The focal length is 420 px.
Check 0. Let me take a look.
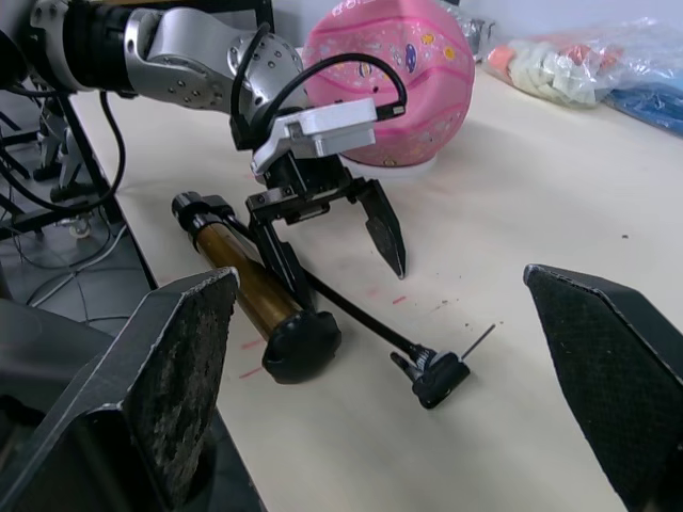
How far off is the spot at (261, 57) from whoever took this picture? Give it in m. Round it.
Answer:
~0.28 m
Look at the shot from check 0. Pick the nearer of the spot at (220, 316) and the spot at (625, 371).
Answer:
the spot at (625, 371)
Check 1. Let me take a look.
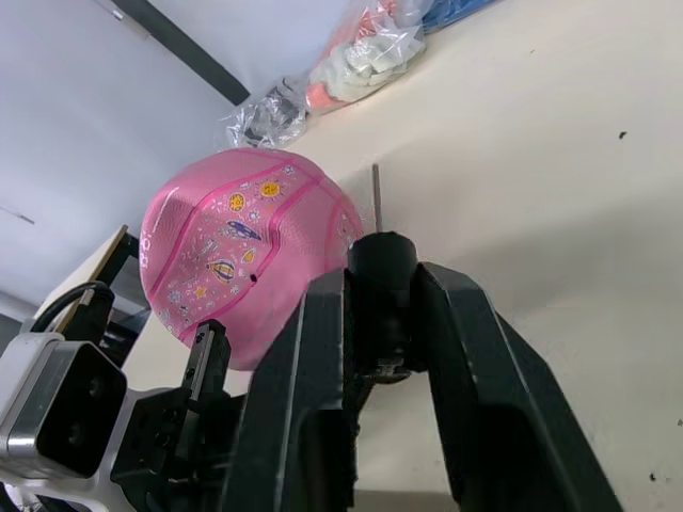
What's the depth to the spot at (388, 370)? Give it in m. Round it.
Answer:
~0.09 m
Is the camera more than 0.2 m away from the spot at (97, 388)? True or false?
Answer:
false
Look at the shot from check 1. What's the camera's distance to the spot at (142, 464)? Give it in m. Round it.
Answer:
~0.17 m
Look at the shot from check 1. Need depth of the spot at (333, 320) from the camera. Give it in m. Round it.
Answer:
~0.07 m
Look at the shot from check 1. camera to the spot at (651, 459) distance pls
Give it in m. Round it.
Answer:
~0.15 m
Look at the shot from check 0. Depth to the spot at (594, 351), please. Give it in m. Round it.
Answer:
~0.08 m
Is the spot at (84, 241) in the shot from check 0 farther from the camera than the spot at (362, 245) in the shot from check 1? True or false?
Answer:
true
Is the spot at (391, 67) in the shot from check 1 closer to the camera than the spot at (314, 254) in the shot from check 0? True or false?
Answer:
false
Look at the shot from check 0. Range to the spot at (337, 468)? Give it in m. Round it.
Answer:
~0.19 m
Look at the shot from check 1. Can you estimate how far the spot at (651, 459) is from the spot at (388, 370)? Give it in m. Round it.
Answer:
~0.13 m
